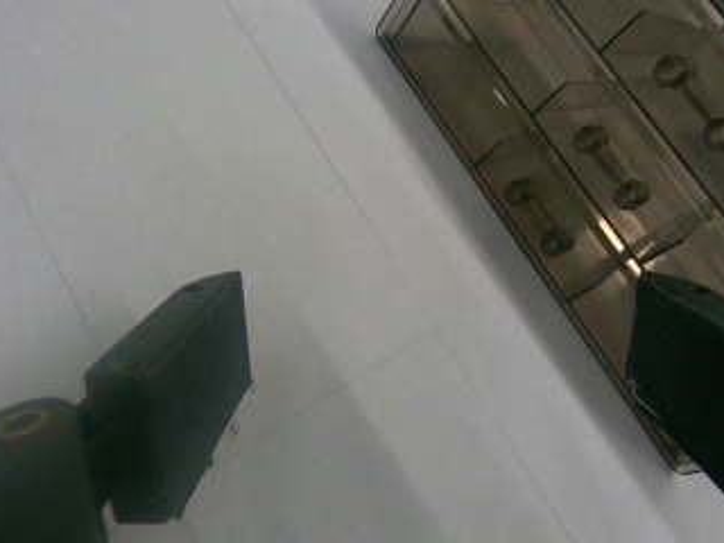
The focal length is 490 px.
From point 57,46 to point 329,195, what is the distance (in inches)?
3.47

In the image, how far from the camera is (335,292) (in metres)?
0.152

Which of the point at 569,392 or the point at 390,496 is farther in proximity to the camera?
the point at 569,392

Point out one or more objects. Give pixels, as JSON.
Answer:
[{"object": "smoky clear drawer box", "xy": [641, 170]}]

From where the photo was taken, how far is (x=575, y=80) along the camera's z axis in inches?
6.95

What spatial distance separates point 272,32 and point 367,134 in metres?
0.055

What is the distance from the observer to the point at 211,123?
0.159 m

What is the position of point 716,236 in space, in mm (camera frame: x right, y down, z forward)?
(121, -12, 159)

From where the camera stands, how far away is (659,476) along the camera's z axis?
0.187 meters

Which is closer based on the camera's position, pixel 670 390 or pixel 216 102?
pixel 670 390

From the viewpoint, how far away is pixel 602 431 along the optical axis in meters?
0.183

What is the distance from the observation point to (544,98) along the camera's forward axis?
0.611ft

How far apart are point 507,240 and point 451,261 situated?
0.128 feet

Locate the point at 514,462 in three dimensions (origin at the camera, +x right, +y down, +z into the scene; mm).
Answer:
(49, 62, 156)

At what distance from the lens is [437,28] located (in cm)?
21.0

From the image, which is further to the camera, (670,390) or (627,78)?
(627,78)

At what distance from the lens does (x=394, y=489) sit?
0.432ft

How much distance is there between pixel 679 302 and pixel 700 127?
10.4 centimetres
